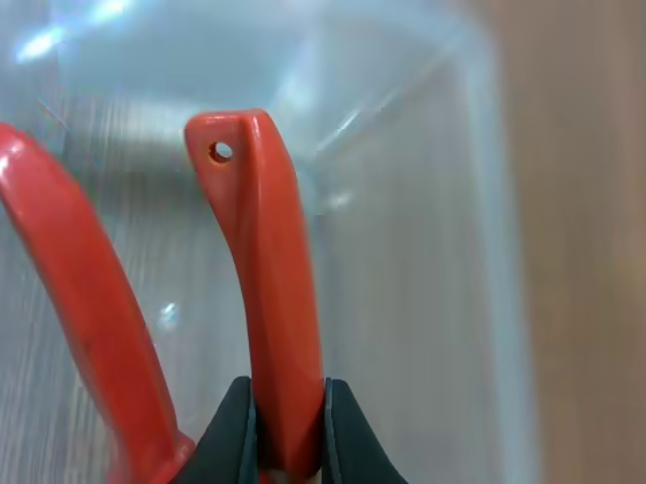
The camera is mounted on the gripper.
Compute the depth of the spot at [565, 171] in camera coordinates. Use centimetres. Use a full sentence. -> The camera sees the spot at [565, 171] at a depth of 31.8 centimetres.
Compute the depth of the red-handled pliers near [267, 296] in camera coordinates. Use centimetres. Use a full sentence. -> The camera sees the red-handled pliers near [267, 296] at a depth of 7.9 centimetres.
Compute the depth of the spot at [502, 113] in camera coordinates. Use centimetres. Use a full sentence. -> The camera sees the spot at [502, 113] at a depth of 30.1 centimetres.
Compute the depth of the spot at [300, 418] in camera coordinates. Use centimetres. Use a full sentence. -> The camera sees the spot at [300, 418] at a depth of 7.9 centimetres.
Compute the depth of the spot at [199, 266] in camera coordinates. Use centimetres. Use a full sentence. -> The camera sees the spot at [199, 266] at a depth of 19.8 centimetres.
